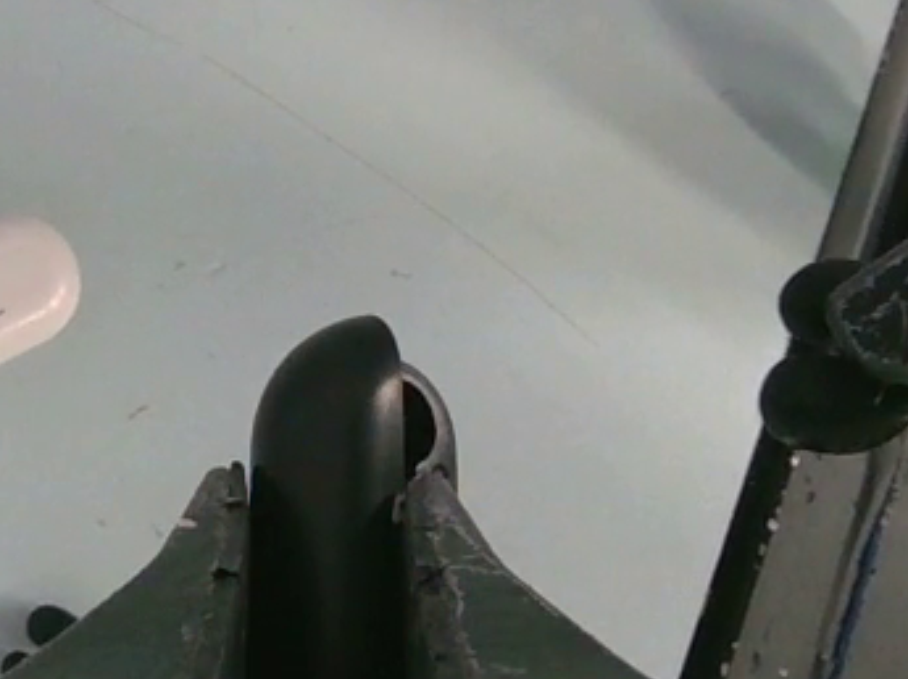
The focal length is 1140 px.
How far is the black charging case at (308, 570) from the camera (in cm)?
11.0
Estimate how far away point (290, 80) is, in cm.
39.9
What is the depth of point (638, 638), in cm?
44.2
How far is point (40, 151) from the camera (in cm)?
35.2
